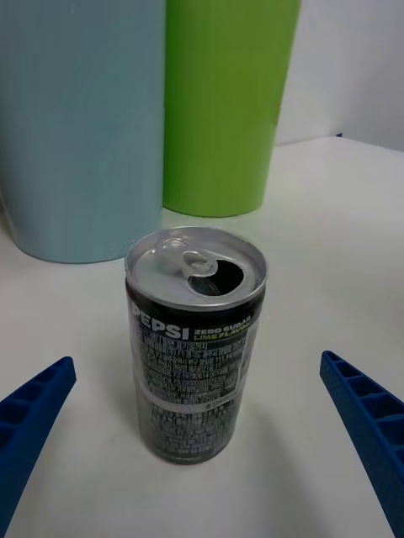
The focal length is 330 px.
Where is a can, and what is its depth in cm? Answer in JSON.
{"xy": [194, 314], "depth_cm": 10.4}
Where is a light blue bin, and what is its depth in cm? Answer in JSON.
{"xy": [82, 109], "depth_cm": 22.5}
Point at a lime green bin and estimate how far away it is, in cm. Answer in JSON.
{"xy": [225, 79], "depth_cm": 30.3}
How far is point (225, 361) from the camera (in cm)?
12.0
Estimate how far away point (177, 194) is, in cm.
37.7
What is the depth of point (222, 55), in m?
0.291
